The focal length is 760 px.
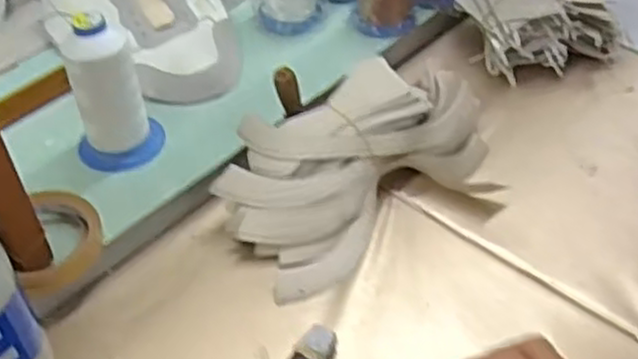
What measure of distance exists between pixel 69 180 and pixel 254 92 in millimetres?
209

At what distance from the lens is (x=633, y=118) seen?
2.519 ft

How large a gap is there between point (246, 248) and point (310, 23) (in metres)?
0.30

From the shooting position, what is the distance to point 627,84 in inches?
31.58

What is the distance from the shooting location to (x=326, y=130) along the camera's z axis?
0.67 m

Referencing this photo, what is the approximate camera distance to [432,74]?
2.405 feet

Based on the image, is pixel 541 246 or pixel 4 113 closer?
pixel 541 246

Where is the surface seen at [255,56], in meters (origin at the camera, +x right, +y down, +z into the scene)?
(-0.067, -0.131, 0.803)

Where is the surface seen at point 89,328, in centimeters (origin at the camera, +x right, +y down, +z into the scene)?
(-18.4, 12.0, 60.0)

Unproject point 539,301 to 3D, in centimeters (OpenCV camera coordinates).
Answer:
(17.4, 9.7, 60.5)

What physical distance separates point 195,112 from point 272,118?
0.252 ft

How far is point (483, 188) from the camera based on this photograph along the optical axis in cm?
67.5

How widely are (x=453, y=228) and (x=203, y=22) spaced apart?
1.130 feet

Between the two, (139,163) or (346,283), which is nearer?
(346,283)

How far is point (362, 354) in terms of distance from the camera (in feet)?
1.90

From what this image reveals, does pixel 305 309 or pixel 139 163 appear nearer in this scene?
pixel 305 309

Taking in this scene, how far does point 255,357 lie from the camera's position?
0.58 metres

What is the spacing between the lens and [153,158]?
704 millimetres

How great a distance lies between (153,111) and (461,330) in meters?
0.36

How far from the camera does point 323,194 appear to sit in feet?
2.14

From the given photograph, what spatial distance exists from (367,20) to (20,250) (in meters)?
0.44
